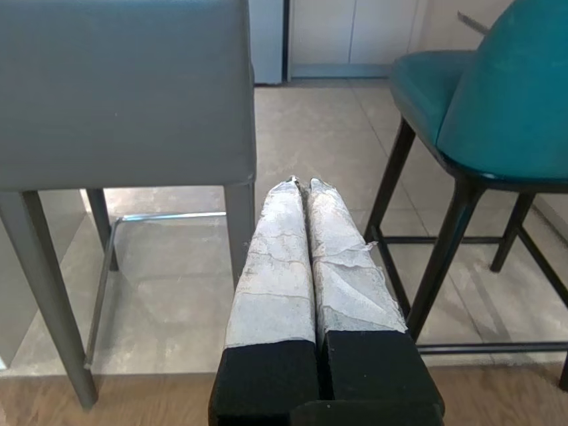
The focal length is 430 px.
### If I'm looking through this camera, how far away is the point at column 556, row 232?
I'd say 145cm.

### which one is more distant the point at column 202, row 121 or the point at column 86, row 297
The more distant is the point at column 86, row 297.

### Find the distance between the point at column 421, row 193 and the camera.
The camera is 163cm from the point at column 421, row 193.

### What depth does the camera see the point at column 273, row 2 at?
Approximately 219cm.

### So how far away from us is the point at column 479, row 329 in this picture?
113cm, roughly.

### How far does the point at column 556, row 232 sit from the point at column 479, row 329?
Around 56cm, point to point.

### Is the point at column 88, row 233 less than 300cm from the camera?
yes

